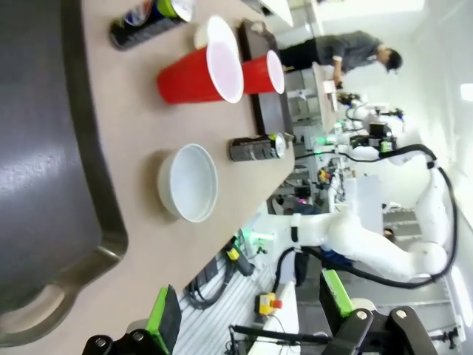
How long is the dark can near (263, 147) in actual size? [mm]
Roughly 123 millimetres at its longest.
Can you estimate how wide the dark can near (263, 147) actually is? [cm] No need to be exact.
About 5 centimetres across.
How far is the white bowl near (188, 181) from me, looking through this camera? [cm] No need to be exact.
Looks like 44 centimetres.
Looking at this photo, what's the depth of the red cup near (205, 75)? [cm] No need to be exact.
Somewhere near 33 centimetres.
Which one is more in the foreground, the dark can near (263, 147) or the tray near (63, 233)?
The tray is closer to the camera.
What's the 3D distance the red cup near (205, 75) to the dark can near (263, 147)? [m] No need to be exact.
Close to 0.24 metres.
